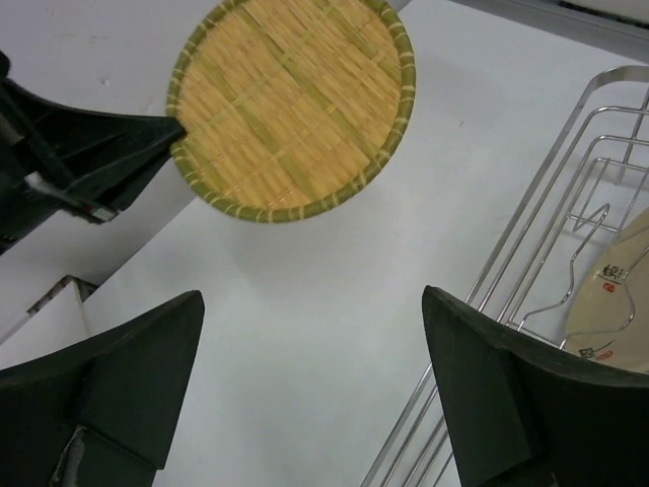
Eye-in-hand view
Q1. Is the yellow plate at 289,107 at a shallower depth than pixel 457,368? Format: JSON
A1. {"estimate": false}

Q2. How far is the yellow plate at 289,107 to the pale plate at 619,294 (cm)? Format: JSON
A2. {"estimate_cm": 27.3}

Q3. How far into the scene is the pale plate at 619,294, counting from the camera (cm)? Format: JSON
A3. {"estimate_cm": 29.1}

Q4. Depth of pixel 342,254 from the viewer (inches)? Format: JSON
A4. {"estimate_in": 17.4}

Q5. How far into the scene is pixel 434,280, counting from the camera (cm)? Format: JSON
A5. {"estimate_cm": 38.6}

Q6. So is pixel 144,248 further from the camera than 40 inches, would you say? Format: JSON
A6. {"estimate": false}

